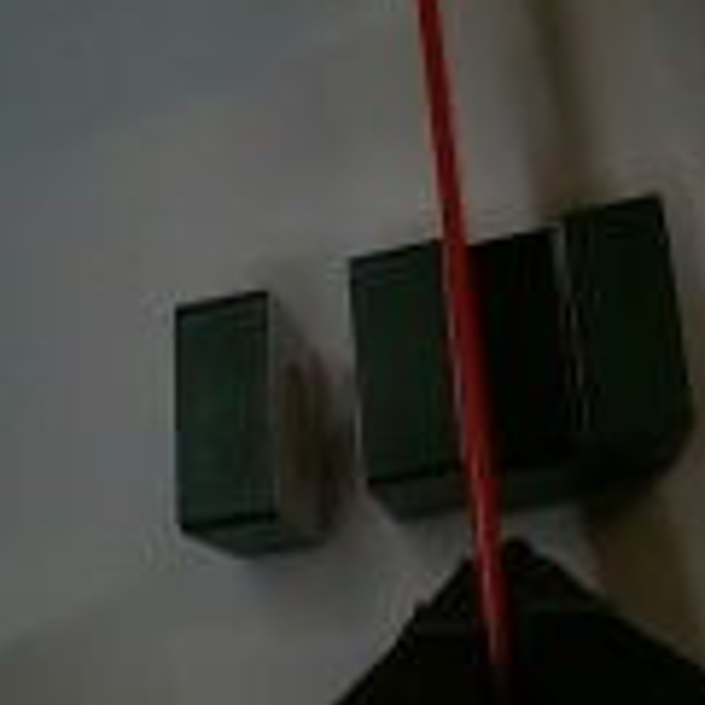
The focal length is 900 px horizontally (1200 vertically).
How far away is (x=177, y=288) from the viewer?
22.5 centimetres

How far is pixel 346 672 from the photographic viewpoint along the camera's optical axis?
7.57 inches

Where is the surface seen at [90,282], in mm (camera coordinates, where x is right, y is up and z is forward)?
(-63, 12, 231)

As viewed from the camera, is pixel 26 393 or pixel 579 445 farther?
pixel 26 393

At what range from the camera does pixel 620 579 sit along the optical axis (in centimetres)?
18.1

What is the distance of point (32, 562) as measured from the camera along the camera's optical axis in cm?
21.7

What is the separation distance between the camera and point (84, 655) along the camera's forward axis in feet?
0.686

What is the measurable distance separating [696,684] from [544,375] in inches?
3.08

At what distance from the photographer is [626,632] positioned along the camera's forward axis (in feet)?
0.331

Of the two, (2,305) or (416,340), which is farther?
(2,305)

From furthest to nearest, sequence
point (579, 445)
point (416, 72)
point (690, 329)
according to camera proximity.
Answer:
point (416, 72) → point (690, 329) → point (579, 445)

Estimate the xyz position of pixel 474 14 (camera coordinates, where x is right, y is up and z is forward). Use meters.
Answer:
(0.030, 0.062, 0.221)

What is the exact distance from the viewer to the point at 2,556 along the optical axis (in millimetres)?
219

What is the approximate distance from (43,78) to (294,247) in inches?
3.14

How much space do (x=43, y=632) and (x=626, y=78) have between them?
165 mm

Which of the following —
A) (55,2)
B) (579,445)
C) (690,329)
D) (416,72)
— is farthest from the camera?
(55,2)

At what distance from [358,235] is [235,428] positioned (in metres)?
0.056

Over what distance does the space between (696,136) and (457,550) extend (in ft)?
0.292

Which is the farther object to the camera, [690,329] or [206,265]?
[206,265]

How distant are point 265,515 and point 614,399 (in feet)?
0.220

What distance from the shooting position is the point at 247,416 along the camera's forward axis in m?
0.175

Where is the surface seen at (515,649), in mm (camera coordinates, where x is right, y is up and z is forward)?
(21, -29, 112)

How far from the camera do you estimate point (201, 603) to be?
205 mm
